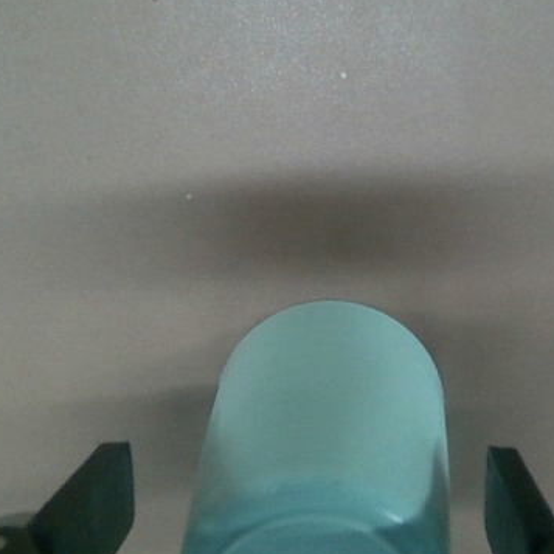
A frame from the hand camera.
Need depth of the mint cup at x=317, y=515 from the camera. [millimeters] Roughly is fine. Number only.
Answer:
111
